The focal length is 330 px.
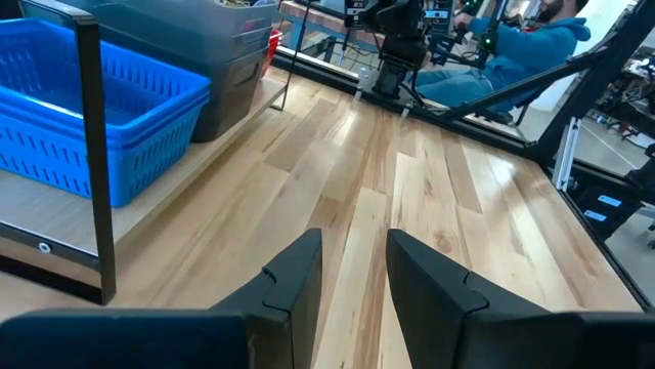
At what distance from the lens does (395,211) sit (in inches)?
16.07

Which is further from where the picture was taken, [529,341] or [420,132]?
[420,132]

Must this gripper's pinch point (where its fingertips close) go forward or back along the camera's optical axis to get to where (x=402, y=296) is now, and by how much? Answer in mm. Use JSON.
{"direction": "back", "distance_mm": 22}

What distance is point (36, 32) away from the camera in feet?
0.855

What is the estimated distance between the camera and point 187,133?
0.281m

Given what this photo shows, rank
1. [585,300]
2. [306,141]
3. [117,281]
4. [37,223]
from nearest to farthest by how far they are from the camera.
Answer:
1. [37,223]
2. [117,281]
3. [585,300]
4. [306,141]

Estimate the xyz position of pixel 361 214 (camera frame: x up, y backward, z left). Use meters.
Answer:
(-0.031, -0.384, -0.037)

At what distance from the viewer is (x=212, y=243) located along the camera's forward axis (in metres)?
0.289

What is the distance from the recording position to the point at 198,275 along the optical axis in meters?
0.260

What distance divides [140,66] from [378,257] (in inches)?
10.69

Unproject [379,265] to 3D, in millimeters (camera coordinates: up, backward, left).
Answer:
(-77, -327, -49)

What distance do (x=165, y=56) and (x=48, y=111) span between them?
0.116 metres

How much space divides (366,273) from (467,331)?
26.3cm

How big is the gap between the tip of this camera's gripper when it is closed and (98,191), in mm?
144

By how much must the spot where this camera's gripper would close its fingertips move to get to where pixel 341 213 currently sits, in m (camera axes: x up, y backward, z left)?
(-0.010, -0.266, -0.003)

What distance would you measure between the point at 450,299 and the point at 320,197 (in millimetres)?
326

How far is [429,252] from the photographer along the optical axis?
85 mm

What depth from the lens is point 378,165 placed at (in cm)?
49.2

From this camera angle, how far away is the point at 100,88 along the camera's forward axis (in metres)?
0.145

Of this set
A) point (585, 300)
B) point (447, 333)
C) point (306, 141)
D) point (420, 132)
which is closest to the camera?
point (447, 333)

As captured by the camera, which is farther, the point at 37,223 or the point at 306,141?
the point at 306,141

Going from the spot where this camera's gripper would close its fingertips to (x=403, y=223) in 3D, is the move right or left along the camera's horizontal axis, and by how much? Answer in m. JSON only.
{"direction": "right", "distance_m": 0.077}

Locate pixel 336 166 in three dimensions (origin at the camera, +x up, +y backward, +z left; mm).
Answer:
(29, -454, -9)

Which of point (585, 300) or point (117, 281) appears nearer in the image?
point (117, 281)

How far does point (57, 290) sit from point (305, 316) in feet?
0.758

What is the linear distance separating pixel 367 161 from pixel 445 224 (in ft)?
0.474

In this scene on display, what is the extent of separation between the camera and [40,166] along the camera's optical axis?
21.0 cm
